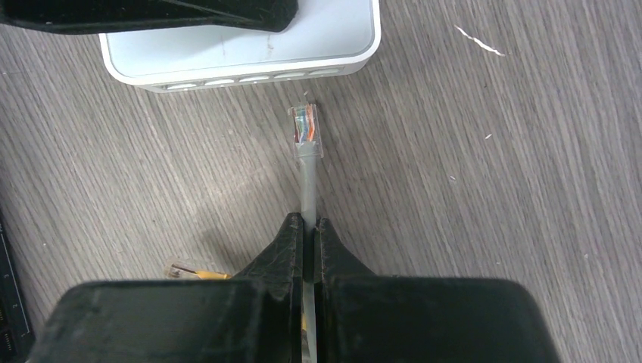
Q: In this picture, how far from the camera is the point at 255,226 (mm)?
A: approximately 152 mm
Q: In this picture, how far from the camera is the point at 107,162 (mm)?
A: approximately 146 mm
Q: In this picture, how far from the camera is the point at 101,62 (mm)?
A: approximately 140 mm
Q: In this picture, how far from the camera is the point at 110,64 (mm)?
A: approximately 119 mm
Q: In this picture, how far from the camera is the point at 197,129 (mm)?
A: approximately 145 mm
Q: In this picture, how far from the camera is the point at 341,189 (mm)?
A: approximately 151 mm
